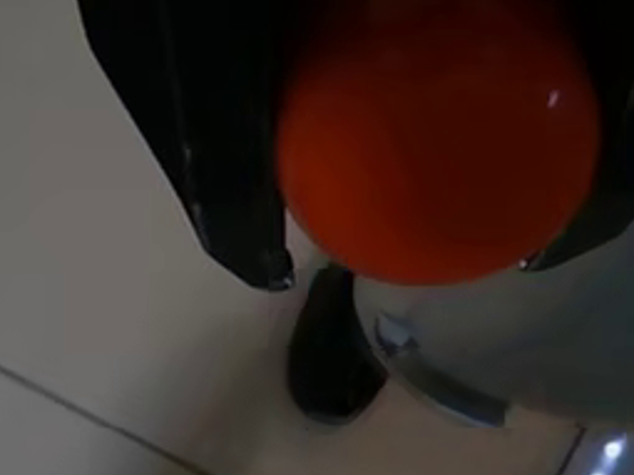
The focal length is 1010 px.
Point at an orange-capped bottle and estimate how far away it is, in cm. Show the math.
Location: (438, 138)
Opposite edges: (284, 38), (570, 38)
Size in the image = 570 - 284 = 286 px
Real size: about 2.1 cm
Distance = focal length * real size / size in the image = 1010 * 2.1 / 286 = 7.4 cm
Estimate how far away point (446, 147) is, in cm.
7.3
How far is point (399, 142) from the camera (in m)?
0.07
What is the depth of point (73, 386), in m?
0.58
